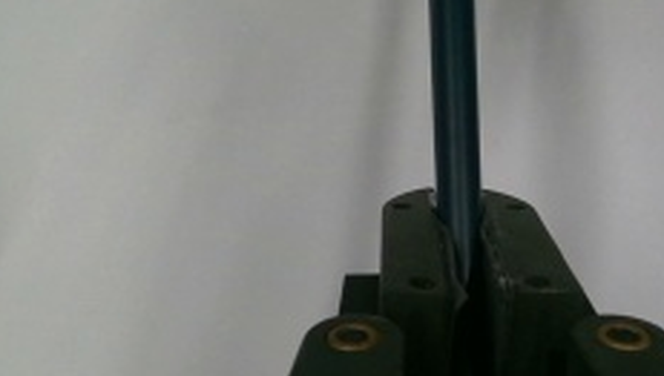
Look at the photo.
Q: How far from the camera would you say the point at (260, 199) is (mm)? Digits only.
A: 174
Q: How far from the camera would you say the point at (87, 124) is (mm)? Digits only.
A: 198
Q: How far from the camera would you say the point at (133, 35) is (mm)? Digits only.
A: 212
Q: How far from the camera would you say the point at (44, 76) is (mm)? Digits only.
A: 210
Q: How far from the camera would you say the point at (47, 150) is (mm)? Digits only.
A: 196
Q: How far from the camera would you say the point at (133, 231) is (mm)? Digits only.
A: 177
